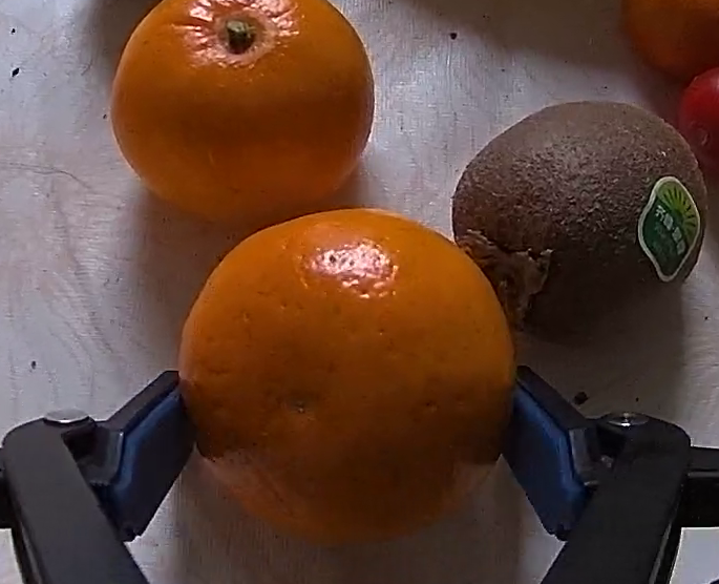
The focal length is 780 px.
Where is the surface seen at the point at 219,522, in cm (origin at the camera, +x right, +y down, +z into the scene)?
(-2.9, 4.9, 15.9)

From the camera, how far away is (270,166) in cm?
15.7

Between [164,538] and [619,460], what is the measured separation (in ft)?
0.333

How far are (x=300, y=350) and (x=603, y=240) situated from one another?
6.3 cm

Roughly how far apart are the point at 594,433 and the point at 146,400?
0.071 m

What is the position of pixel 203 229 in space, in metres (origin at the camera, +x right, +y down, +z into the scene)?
(-0.037, -0.014, 0.183)

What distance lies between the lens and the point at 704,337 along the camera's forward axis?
17.9 cm

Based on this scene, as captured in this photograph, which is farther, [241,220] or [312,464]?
[241,220]

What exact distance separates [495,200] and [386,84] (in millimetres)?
62

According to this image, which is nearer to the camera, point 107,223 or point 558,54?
point 107,223

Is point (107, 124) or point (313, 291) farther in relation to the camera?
point (107, 124)

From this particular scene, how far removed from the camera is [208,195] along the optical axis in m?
0.159

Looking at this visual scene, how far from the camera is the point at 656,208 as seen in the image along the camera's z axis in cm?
14.6

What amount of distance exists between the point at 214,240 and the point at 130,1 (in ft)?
0.264

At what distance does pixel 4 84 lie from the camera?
195 mm

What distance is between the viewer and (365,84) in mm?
165

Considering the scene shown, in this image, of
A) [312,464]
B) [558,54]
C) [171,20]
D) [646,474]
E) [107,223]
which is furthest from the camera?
[558,54]

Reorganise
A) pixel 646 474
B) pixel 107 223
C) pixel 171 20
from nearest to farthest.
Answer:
pixel 646 474, pixel 171 20, pixel 107 223

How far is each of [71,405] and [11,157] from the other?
0.226ft

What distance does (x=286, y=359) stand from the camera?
11.9 centimetres

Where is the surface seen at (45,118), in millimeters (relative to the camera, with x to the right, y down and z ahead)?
(-83, -45, 192)

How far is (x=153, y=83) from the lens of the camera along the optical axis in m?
0.151

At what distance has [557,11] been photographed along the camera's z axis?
0.692 feet
